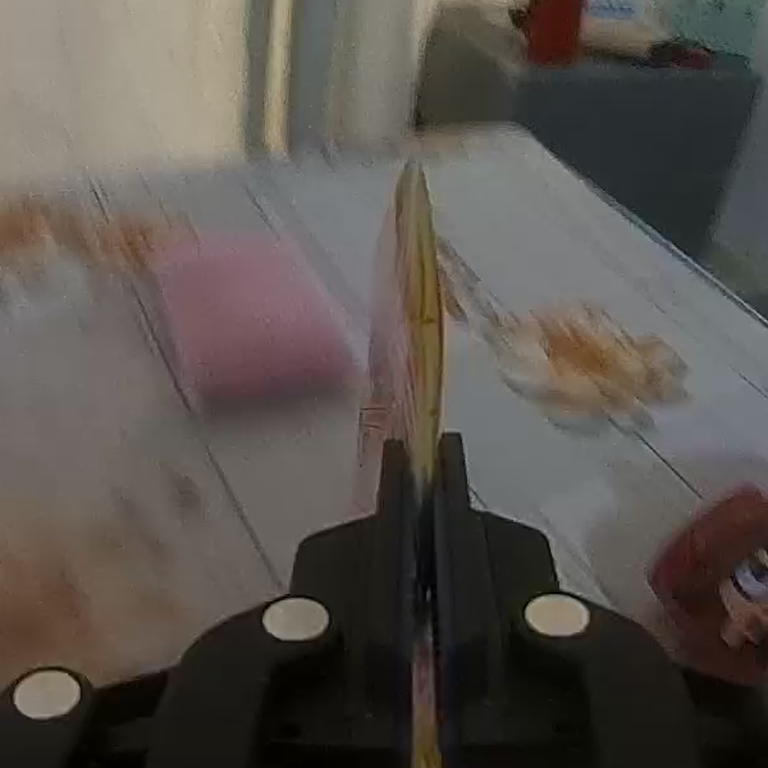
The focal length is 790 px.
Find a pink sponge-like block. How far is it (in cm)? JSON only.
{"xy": [252, 329], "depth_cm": 35.9}
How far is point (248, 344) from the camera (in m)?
0.354
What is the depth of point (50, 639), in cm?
23.3
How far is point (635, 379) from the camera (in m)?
0.403
